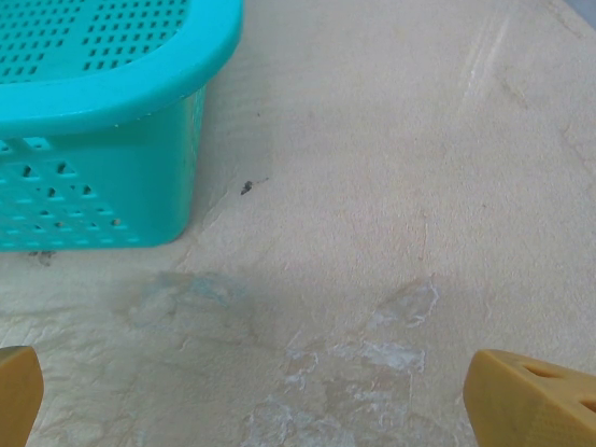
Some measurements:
Looking at the gripper, is the teal basket at pixel column 138, row 33 off to its left or its right?
=> Left.
Looking down the gripper's axis, how far ahead of the tips is the teal basket at pixel column 138, row 33?
=> Approx. 24.3 cm.
Vertical misalignment, gripper frame, to the teal basket at pixel column 138, row 33: how much and which way?
=> 5.3 cm up.
